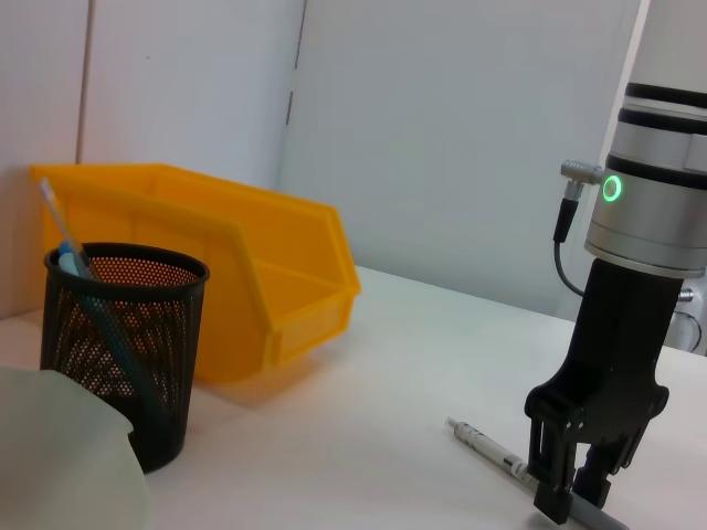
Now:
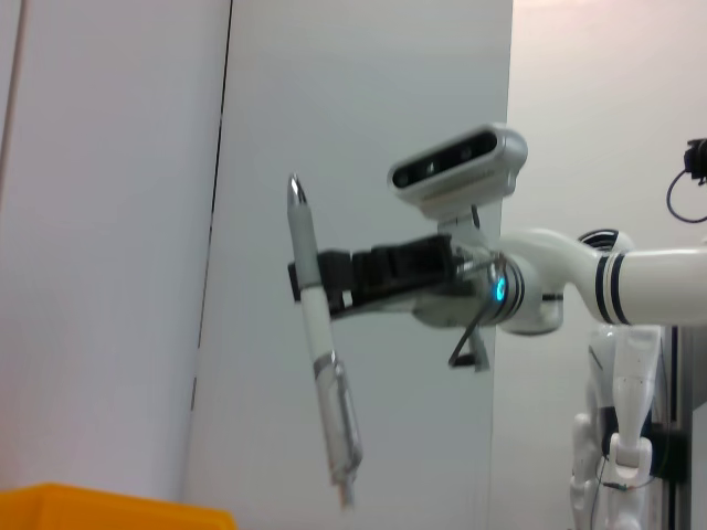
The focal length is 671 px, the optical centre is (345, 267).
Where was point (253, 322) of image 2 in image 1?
[355, 38]
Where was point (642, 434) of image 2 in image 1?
out of view
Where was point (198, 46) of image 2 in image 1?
out of view
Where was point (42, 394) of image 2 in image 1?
[152, 78]
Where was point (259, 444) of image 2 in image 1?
[350, 166]
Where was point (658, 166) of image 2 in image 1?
out of view
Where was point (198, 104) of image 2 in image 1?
out of view
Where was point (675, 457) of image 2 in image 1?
out of view
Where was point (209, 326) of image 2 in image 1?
[309, 38]
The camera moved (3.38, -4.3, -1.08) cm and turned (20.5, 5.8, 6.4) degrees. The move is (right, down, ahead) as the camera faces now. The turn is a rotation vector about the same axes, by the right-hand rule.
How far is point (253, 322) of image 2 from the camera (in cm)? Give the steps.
In image 1: (355, 38)
Lens distortion: small
Without the rotation = (355, 38) rotated by (-20.5, -5.8, -6.4) degrees = (276, 290)
Disparity in y = 290 - 322 = -32 px
Pixels from centre = 290 - 267 = 23 px
Depth = (focal length * move down - pixels from centre * move ahead) / disparity = (671 * (-4.3) - 23 * (-1.08)) / (-32) = (-2885.3 - (-24.84)) / (-32) = -2860.46 / (-32) = 89.4 cm
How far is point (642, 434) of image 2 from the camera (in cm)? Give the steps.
In image 1: out of view, so can't triangulate
Estimated depth: about 180.3 cm
